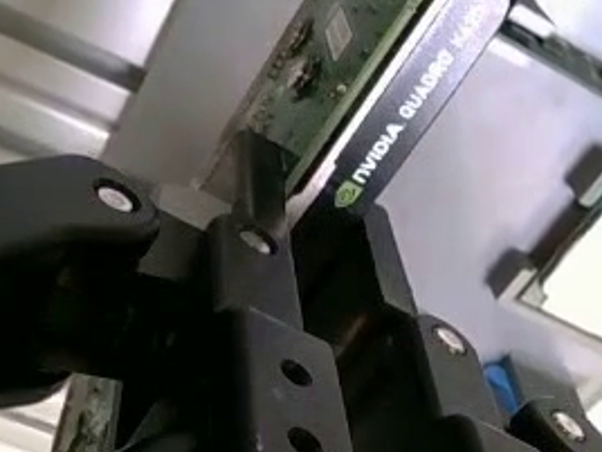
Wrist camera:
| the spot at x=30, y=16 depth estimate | 275 millimeters. |
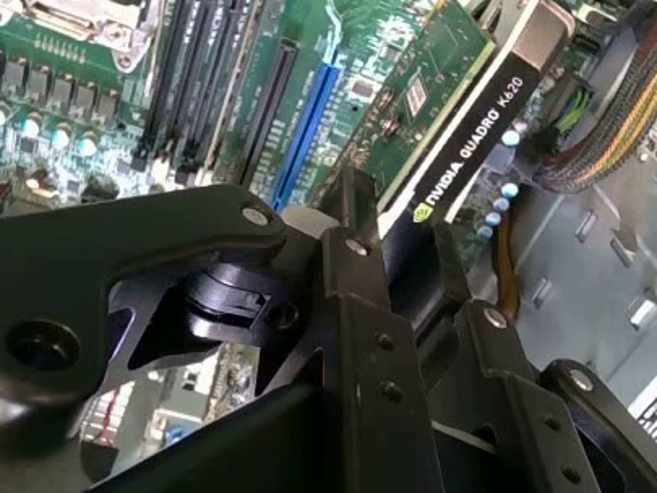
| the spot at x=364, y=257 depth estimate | 114 millimeters. |
